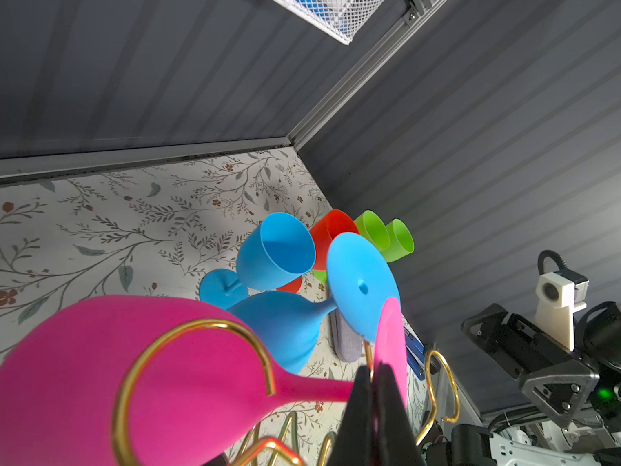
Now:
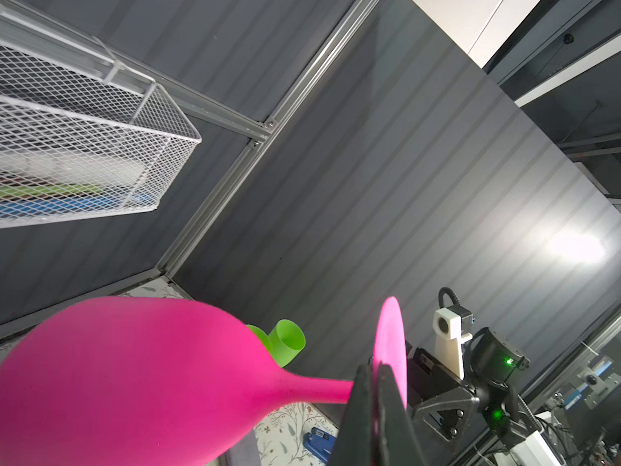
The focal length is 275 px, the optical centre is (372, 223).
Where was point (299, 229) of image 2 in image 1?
[430, 131]
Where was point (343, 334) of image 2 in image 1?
[444, 254]
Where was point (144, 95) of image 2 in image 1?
out of view
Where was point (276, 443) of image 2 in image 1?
hidden
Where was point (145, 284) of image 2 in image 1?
[279, 148]
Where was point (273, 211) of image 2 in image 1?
[408, 105]
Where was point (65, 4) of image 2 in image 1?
out of view
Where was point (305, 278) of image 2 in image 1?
[422, 186]
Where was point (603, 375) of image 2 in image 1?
out of view
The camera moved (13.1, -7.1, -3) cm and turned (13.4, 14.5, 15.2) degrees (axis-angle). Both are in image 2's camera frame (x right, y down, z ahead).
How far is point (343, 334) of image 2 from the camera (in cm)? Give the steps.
Same point in image 1: (444, 254)
Lens distortion: small, but non-square pixels can throw off triangulation
Depth by eye: about 79.7 cm
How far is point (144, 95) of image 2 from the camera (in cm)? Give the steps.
Same point in image 1: out of view, so can't triangulate
Depth by eye: about 34.1 cm
